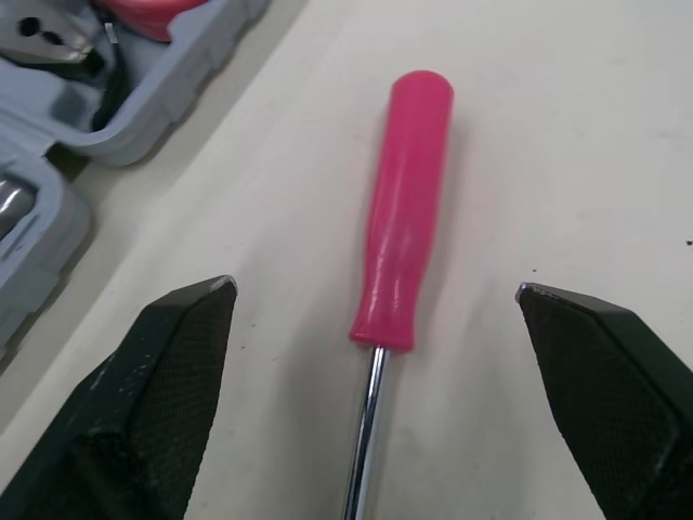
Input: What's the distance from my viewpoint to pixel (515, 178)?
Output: That's 13.2 cm.
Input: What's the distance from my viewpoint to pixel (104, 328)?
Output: That's 12.8 cm.
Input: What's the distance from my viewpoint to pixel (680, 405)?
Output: That's 5.6 cm.
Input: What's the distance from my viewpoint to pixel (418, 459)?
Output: That's 11.0 cm.
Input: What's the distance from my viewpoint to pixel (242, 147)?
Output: That's 14.5 cm.
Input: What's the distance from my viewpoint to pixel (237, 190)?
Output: That's 14.0 cm.
